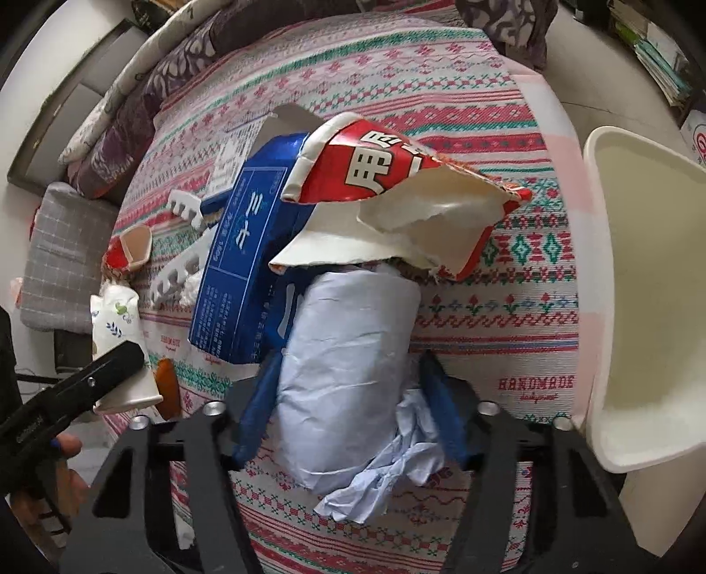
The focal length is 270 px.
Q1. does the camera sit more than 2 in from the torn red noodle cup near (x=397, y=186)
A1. yes

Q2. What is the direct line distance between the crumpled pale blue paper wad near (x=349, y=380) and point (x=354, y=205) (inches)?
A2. 2.6 in

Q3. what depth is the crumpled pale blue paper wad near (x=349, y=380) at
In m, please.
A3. 0.087 m

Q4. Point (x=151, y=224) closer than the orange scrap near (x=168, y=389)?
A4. no

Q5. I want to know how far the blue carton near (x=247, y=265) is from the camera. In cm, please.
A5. 12.4 cm

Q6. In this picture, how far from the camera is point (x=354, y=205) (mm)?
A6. 104 mm

